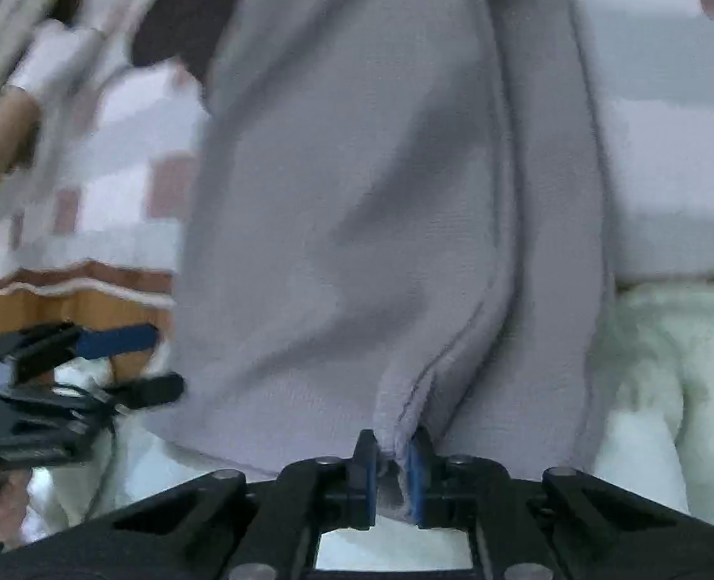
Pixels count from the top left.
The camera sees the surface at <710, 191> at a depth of 17.8 cm.
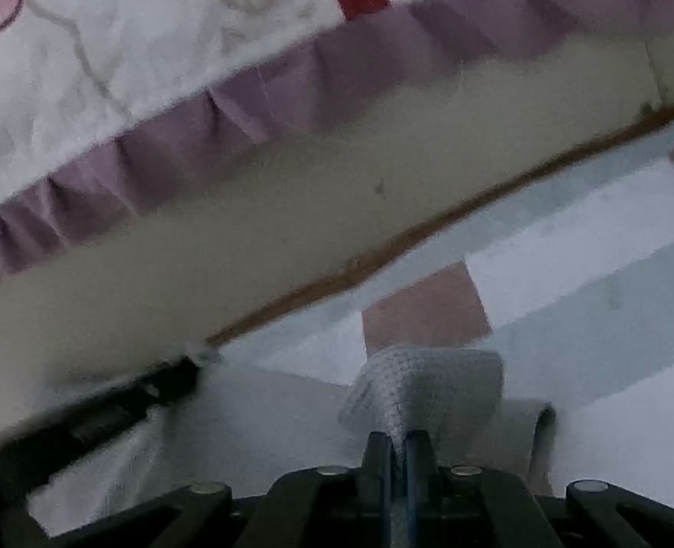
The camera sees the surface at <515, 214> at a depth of 33.4 cm.
